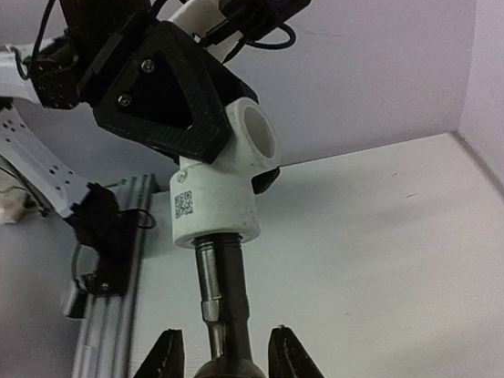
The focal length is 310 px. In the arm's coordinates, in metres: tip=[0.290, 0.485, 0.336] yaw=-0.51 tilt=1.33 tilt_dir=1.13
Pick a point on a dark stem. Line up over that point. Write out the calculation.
Dark stem: at (223, 300)
Where the gripper would land: (241, 356)
Error right in the image: about -0.006 m
Error up in the image: about 0.022 m
Image right, in the arm's axes = (cos(yaw), sin(yaw)) = (cos(-0.51), sin(-0.51)) = (0.873, -0.488)
Image up, in the arm's axes = (-sin(yaw), cos(yaw)) = (0.488, 0.873)
Move = error right * image right + error up * image up = -0.006 * (0.873, -0.488) + 0.022 * (0.488, 0.873) = (0.005, 0.022) m
New position = tip + move = (0.290, 0.485) + (0.005, 0.022) = (0.295, 0.507) m
Length of the move = sqrt(0.005^2 + 0.022^2) = 0.023 m
Lined up already (within 0.02 m)? 0.023 >= 0.02, so no
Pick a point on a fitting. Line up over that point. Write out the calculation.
Fitting: at (216, 189)
Where the gripper would land: (241, 356)
Error right in the image: about -0.002 m
Error up in the image: about 0.056 m
Image right, in the arm's axes = (cos(yaw), sin(yaw)) = (cos(-0.51), sin(-0.51)) = (0.873, -0.488)
Image up, in the arm's axes = (-sin(yaw), cos(yaw)) = (0.488, 0.873)
Move = error right * image right + error up * image up = -0.002 * (0.873, -0.488) + 0.056 * (0.488, 0.873) = (0.026, 0.050) m
New position = tip + move = (0.290, 0.485) + (0.026, 0.050) = (0.316, 0.535) m
Length of the move = sqrt(0.026^2 + 0.050^2) = 0.056 m
Lined up already (within 0.02 m)? 0.056 >= 0.02, so no
